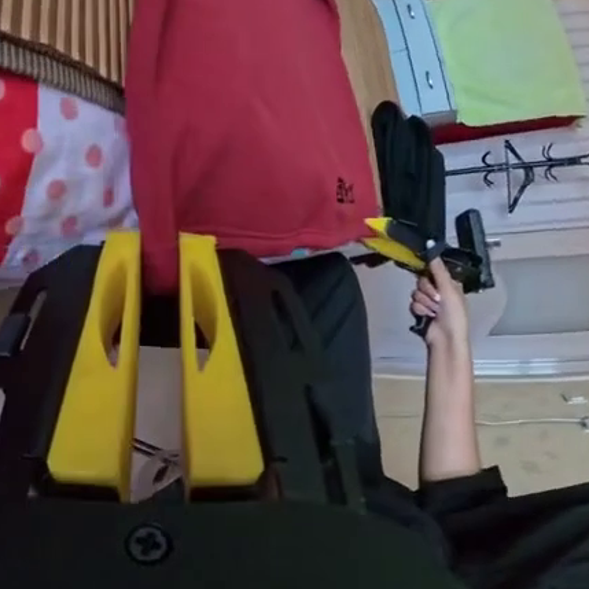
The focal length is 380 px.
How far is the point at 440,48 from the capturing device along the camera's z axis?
6.588 feet

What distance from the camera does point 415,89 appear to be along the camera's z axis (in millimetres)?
2073

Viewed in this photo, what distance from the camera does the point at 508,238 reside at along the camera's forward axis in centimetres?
230.4

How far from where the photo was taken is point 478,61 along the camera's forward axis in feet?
6.664

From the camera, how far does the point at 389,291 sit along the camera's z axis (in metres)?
2.694

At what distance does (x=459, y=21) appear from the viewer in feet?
6.577

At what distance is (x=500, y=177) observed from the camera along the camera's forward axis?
2.313 metres

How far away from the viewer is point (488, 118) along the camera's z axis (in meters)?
2.109
